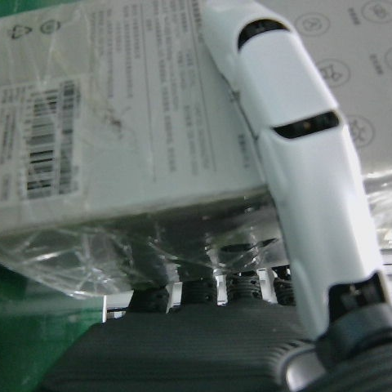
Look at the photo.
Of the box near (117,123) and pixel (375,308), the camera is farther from the box near (117,123).
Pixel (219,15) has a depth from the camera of 9.3 cm.
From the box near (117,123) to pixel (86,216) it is 2.5 cm.
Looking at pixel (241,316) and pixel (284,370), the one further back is pixel (241,316).
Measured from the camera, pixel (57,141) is 9.6 cm away.
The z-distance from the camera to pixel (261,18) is 8.7 cm.
